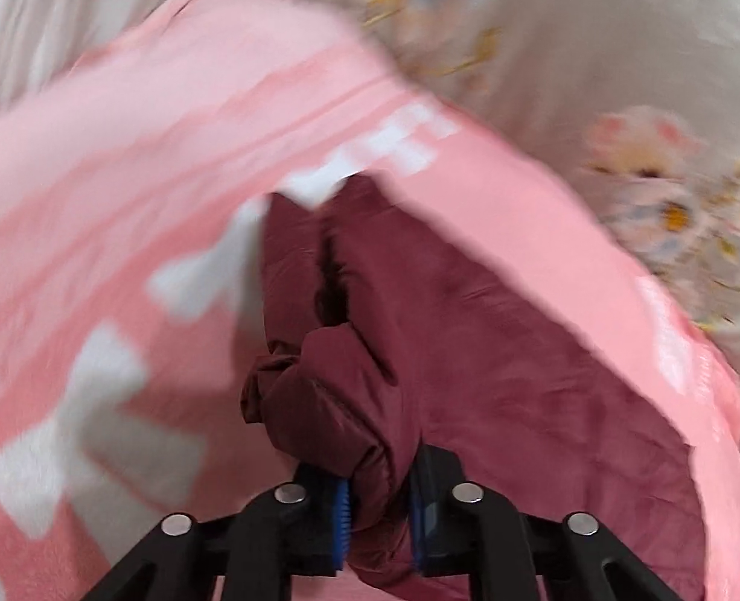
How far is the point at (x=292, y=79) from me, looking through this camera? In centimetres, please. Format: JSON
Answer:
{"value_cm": 39.5}
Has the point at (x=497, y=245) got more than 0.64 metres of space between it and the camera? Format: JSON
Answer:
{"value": false}
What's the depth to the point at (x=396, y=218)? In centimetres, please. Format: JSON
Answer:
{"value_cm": 27.9}
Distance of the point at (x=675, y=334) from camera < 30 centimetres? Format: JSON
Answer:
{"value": false}
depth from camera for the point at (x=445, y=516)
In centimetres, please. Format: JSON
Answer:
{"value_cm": 7.0}
